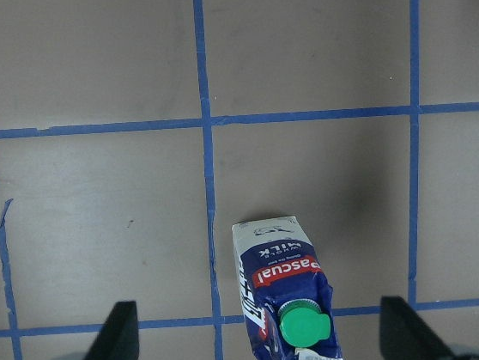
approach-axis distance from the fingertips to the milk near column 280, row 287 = 12.9 centimetres.
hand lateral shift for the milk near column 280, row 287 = 2.7 centimetres right.
